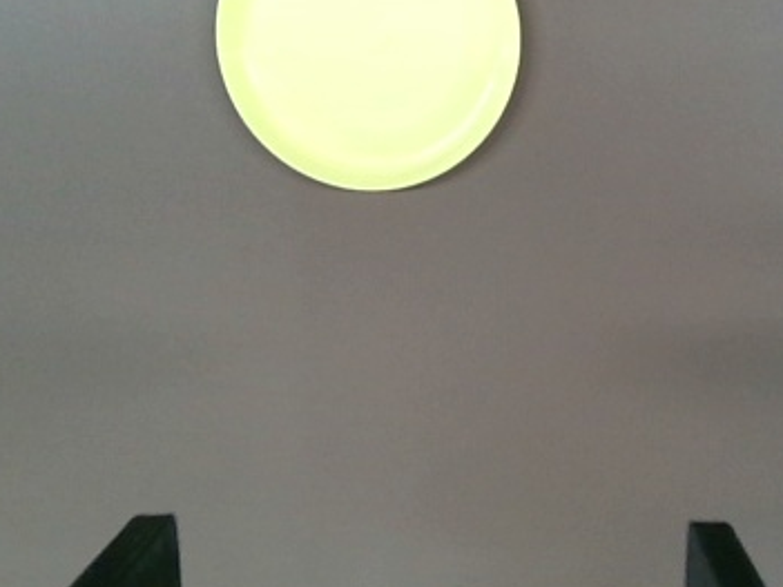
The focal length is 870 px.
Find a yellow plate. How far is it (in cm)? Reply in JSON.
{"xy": [366, 14], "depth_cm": 53.6}
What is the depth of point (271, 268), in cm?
57.7
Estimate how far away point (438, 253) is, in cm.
57.3
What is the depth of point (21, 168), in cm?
56.4
